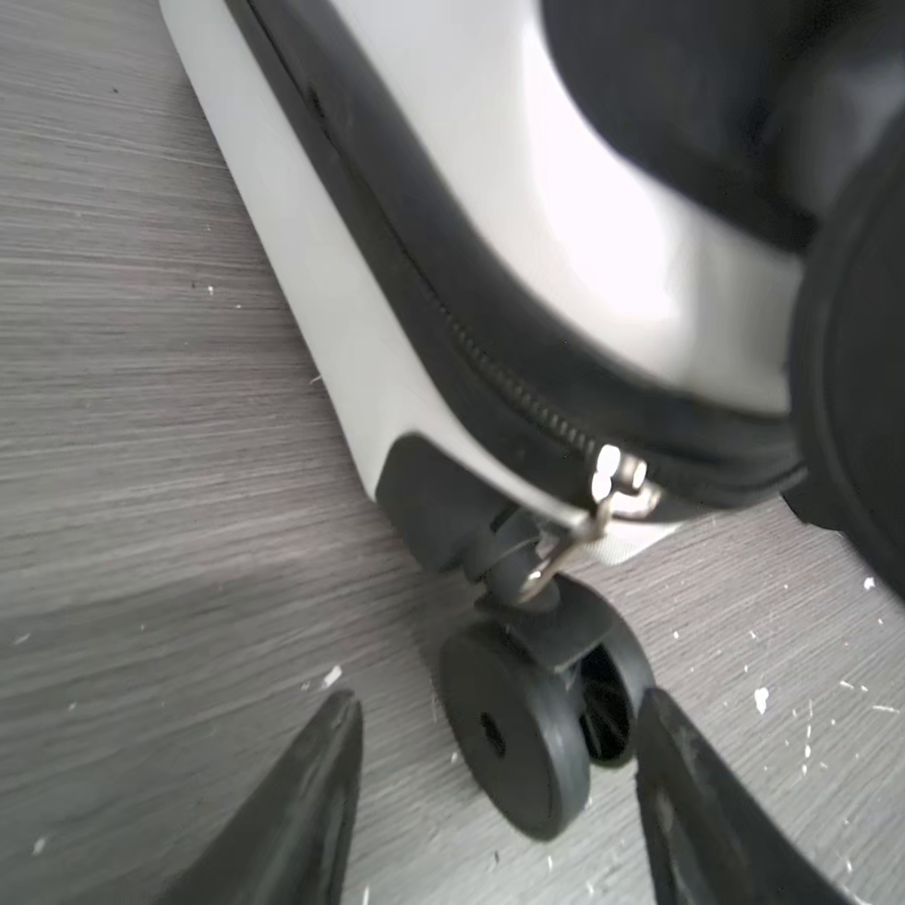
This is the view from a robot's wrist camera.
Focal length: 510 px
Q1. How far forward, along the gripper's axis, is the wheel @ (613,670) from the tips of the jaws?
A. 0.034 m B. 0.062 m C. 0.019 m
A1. A. 0.034 m

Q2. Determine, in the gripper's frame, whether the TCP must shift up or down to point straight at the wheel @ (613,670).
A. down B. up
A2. A. down

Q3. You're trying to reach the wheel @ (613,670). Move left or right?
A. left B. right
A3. B. right

